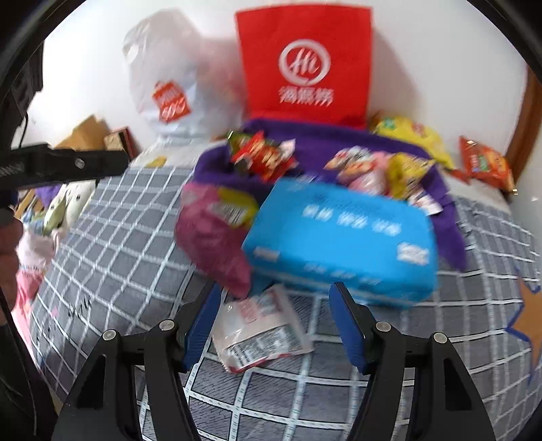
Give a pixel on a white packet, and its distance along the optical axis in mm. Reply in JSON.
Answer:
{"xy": [261, 332], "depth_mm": 145}

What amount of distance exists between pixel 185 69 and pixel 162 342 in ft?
1.35

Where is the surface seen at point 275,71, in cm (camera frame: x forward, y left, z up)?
(29.1, 0.1, 28.0)

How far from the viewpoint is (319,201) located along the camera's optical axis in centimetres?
17.1

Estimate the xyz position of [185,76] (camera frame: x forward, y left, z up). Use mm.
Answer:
(281, 166, 283)

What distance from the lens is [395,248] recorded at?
5.40 inches

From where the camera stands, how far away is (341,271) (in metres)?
0.14

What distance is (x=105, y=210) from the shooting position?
0.931 feet

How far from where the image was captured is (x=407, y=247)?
13.7 centimetres

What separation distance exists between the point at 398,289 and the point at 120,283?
28.2cm

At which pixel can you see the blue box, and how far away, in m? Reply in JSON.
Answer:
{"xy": [342, 241], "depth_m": 0.146}

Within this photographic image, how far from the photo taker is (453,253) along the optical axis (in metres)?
0.18

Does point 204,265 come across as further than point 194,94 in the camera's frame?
No

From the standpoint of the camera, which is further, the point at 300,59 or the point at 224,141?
the point at 224,141

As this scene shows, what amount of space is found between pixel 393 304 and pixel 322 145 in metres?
0.29

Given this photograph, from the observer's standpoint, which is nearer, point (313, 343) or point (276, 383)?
point (276, 383)

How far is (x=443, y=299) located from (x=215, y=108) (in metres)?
0.47

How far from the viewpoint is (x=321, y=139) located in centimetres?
34.9

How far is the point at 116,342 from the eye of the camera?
0.176 feet
